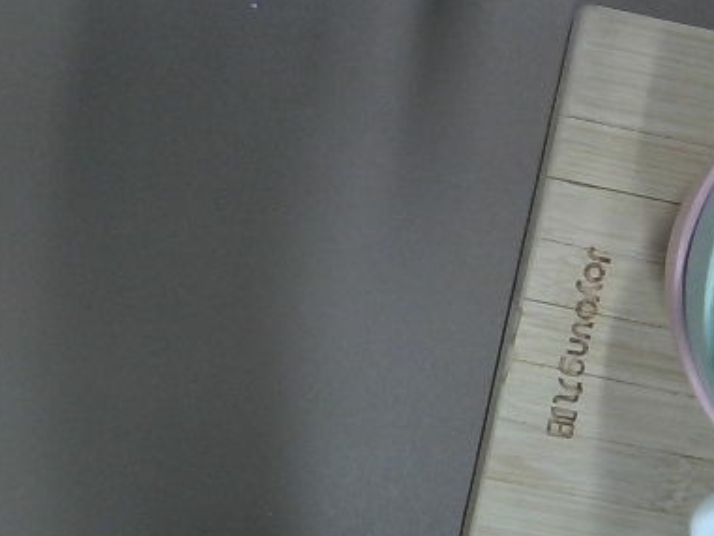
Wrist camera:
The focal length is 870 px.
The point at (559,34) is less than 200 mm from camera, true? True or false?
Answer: false
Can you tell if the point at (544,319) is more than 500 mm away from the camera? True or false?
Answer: false
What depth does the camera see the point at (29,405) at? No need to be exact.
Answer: Estimated at 338 mm.
